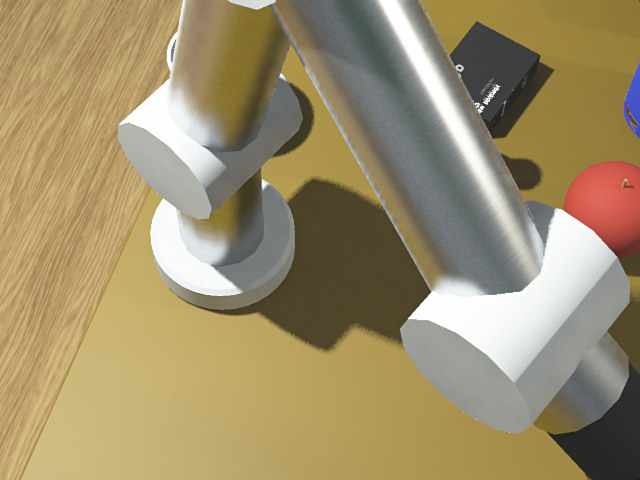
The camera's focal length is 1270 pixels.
Point (396, 246) and point (552, 253): which of them is farther from the lens?
=> point (396, 246)
Point (458, 50) and point (4, 429): which of them is farther from the lens?
=> point (4, 429)
Point (614, 447) and point (455, 407): which of them is farther from the lens?
=> point (455, 407)
how far the box at pixel (493, 70) from point (552, 253)
Measure in meters.
=> 0.481
